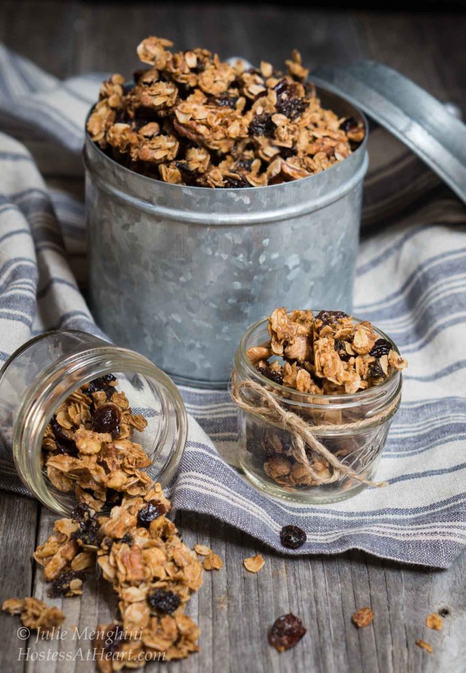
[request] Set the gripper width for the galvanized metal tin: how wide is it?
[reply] Probably around 12.9 cm.
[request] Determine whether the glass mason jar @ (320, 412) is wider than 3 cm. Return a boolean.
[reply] true
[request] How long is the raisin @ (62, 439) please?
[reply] About 1.7 cm, I think.
